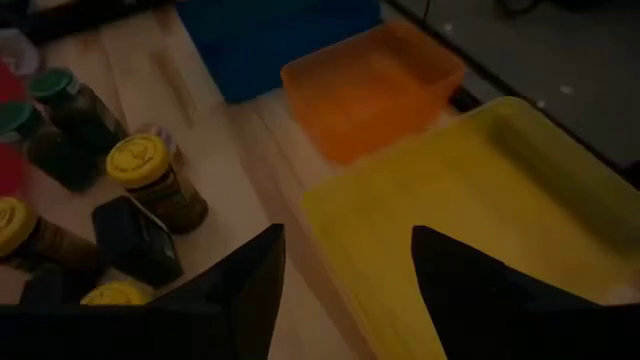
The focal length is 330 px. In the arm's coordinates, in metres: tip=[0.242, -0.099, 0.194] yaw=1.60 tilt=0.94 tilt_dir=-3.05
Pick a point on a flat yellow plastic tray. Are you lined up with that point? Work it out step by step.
Flat yellow plastic tray: pixel (480, 201)
Spot straight below the gripper: (353, 332)
Error right in the image ≈ 0.140 m
Error up in the image ≈ 0.126 m
Image right, in the arm's axes = (cos(yaw), sin(yaw)) = (cos(1.60), sin(1.60)) = (-0.029, 1.000)
Image up, in the arm's axes = (-sin(yaw), cos(yaw)) = (-1.000, -0.029)
Move = error right · image right + error up · image up = 0.140 · (-0.029, 1.000) + 0.126 · (-1.000, -0.029) = (-0.130, 0.136) m
Goal = tip + move = (0.242, -0.099) + (-0.130, 0.136) = (0.112, 0.037) m
Length of the move = √((-0.130)² + 0.136²) = 0.188 m
Lined up (within 0.02 m)? 0.188 ≥ 0.02, so no
